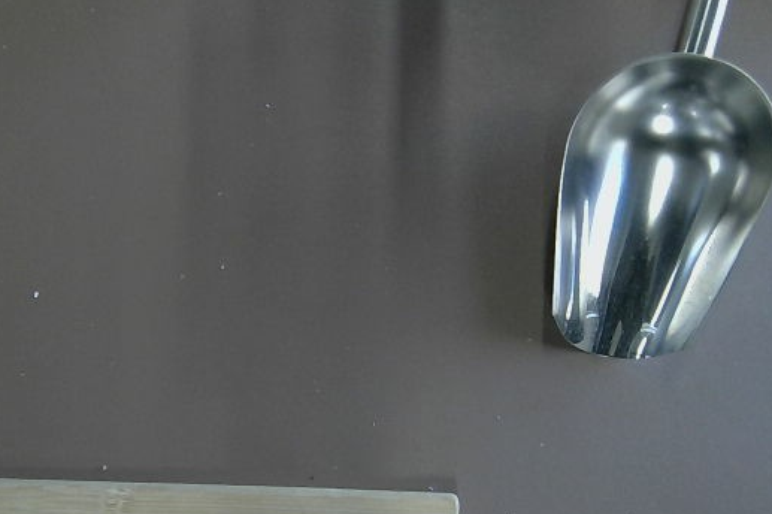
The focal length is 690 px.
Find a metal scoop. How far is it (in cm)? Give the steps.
Position in the image: (672, 151)
Edge pixels: (577, 345), (719, 61)
Size in the image = sqrt((719 - 577)^2 + (345 - 61)^2) = 318 px
Actual size ≈ 14.9 cm
Depth = focal length * actual size / size in the image = 690 * 14.9 / 318 = 32.3 cm
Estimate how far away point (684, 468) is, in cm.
36.0
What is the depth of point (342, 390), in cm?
38.5
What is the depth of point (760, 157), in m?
0.326
